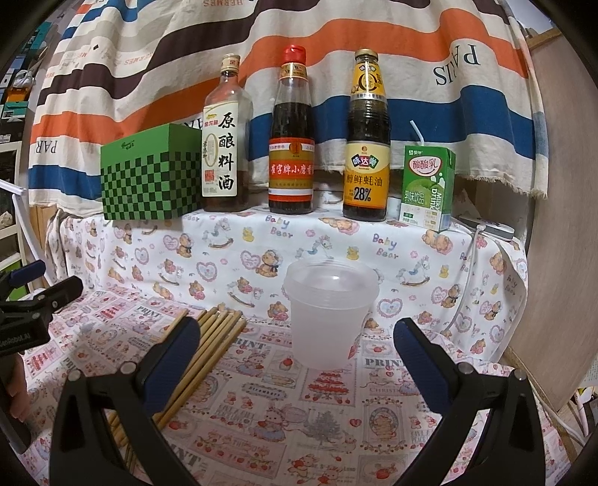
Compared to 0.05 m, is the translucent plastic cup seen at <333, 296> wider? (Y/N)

Y

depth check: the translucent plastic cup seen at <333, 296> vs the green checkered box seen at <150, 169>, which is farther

The green checkered box, I'd say.

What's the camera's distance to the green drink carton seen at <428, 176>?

Roughly 0.244 m from the viewpoint.

